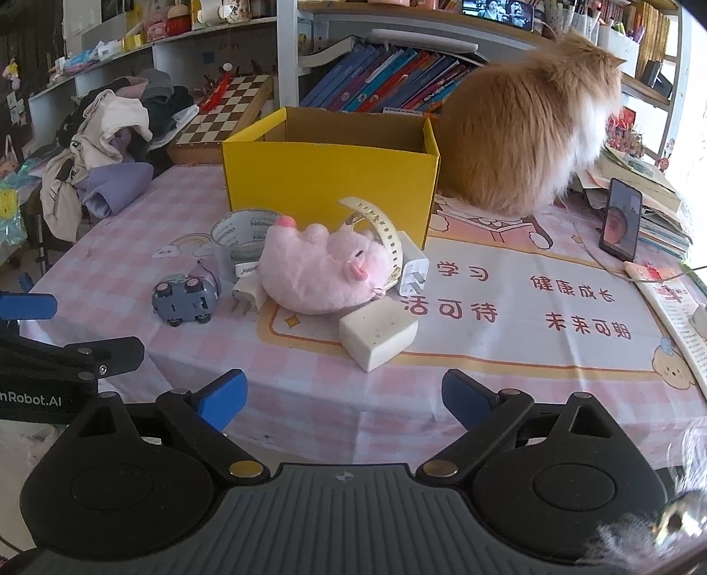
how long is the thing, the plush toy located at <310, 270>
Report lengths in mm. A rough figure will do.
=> 105
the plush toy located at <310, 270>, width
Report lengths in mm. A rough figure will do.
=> 65
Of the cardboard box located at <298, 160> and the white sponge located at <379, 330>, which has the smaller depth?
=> white sponge
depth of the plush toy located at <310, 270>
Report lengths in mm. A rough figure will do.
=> 255
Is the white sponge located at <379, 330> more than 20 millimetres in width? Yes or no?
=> Yes.
